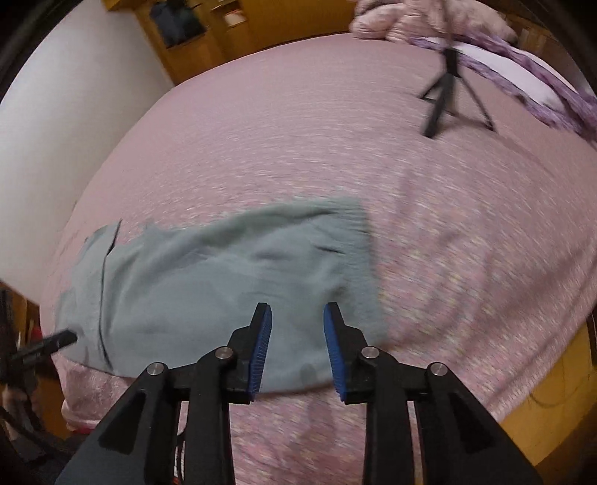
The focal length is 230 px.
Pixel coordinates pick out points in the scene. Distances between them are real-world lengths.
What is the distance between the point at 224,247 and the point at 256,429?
0.593ft

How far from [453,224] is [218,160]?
0.329 metres

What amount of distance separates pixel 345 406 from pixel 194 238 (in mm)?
235

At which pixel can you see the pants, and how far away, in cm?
[209,284], 22.0 cm

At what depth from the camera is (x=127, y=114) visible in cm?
152.6

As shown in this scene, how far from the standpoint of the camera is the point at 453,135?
0.239 meters

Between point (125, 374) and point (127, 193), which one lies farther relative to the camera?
point (127, 193)

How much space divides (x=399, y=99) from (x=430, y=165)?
0.619ft

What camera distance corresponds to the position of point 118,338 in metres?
0.219

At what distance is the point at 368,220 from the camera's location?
0.680 feet

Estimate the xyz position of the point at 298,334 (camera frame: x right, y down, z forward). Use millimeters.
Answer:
(0, 65, 176)

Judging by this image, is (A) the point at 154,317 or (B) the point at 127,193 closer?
(A) the point at 154,317

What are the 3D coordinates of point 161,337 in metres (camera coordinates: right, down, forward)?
(-0.151, 0.092, 0.208)

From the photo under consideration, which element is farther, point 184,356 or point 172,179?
point 172,179

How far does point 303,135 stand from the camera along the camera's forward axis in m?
0.303

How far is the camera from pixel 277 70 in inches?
21.90

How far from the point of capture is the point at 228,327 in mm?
195

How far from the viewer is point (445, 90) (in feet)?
0.720
